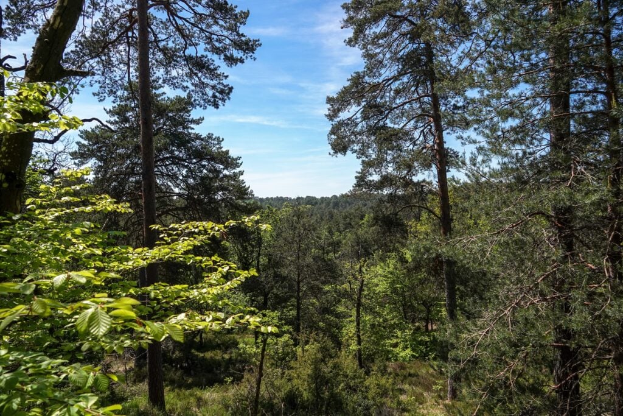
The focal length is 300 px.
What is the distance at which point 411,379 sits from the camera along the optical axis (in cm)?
1423

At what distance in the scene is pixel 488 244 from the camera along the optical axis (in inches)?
175

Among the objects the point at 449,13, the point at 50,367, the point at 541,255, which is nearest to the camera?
the point at 50,367

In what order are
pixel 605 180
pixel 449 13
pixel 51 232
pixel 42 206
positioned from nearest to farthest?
pixel 51 232 → pixel 605 180 → pixel 42 206 → pixel 449 13

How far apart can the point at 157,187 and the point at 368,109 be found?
687cm

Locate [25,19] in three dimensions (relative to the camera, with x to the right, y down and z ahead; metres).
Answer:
(-5.49, -3.61, 5.67)

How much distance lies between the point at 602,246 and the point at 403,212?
5.76m

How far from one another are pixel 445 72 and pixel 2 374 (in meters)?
7.10

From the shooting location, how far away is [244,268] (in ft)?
61.5

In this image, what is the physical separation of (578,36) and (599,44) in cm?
25

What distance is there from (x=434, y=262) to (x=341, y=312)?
11.5 metres

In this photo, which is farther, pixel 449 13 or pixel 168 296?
pixel 449 13

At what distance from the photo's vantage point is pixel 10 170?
336 centimetres

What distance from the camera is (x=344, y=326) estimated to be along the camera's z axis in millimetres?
17734

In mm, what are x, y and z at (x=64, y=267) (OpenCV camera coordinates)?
(-3105, 749, 3713)

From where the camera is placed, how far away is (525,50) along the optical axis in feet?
13.6

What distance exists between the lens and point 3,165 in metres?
3.32

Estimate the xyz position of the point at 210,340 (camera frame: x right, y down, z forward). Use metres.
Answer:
(-6.63, 8.64, 19.34)

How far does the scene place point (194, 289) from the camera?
406cm

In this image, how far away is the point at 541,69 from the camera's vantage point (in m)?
4.14

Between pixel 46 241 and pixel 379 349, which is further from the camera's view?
pixel 379 349

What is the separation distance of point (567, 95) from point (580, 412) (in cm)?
436

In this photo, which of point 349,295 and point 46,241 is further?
point 349,295
